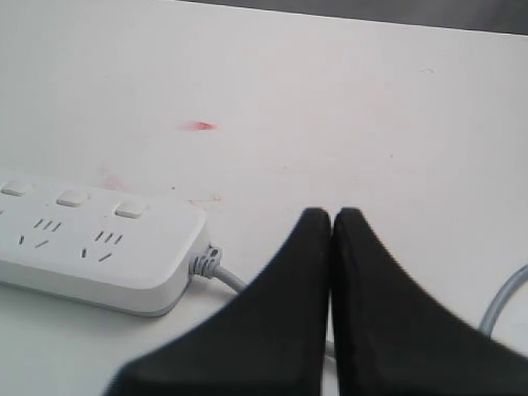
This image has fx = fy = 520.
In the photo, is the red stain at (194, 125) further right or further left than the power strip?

right

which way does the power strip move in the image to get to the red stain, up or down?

up

